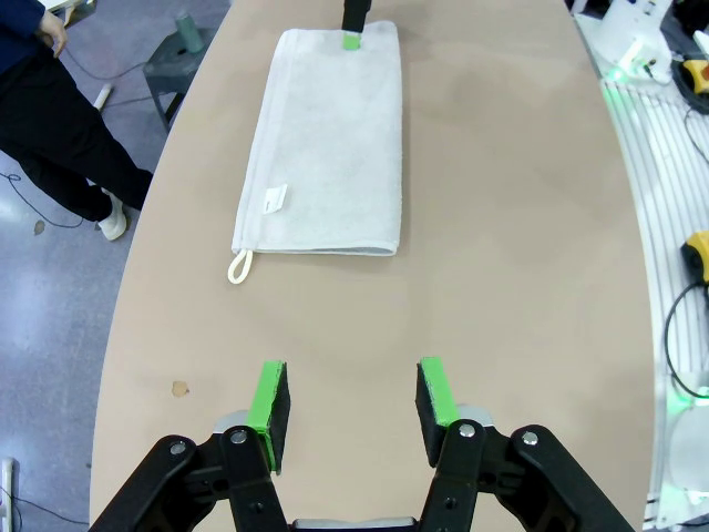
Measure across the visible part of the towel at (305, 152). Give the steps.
True size ≈ 17.5 cm
Edge pixels: (250, 152), (401, 152)
Size in the image = 401 - 250 = 151 px
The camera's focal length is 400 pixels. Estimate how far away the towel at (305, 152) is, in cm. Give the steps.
Distance from the camera = focal length × true size / size in the image = 400 × 17.5 / 151 = 46.4 cm
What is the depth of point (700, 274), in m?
0.49
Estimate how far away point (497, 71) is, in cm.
48.1
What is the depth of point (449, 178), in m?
0.43
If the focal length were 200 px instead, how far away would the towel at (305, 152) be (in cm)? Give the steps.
Distance from the camera = focal length × true size / size in the image = 200 × 17.5 / 151 = 23.2 cm
